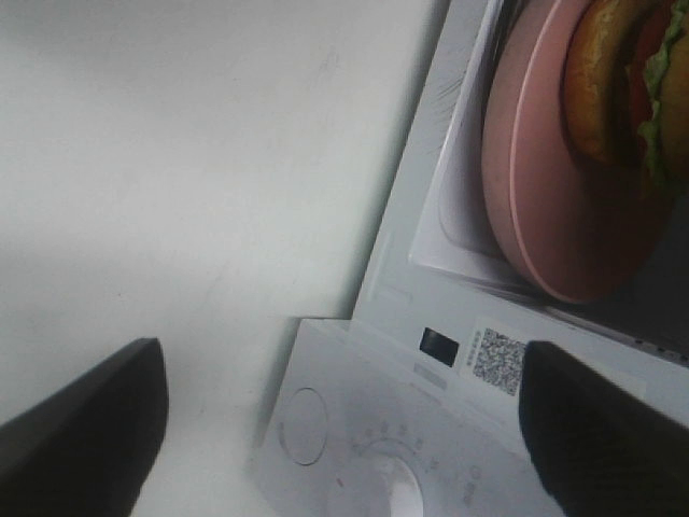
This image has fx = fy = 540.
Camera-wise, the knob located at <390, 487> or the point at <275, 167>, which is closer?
Should be the knob located at <390, 487>.
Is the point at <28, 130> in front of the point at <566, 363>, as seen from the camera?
No.
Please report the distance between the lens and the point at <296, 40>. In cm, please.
Maybe 25.8 cm.
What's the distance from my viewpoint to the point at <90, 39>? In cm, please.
I'd estimate 20.5 cm.
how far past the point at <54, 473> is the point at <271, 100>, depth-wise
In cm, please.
It's 18.2 cm farther away.
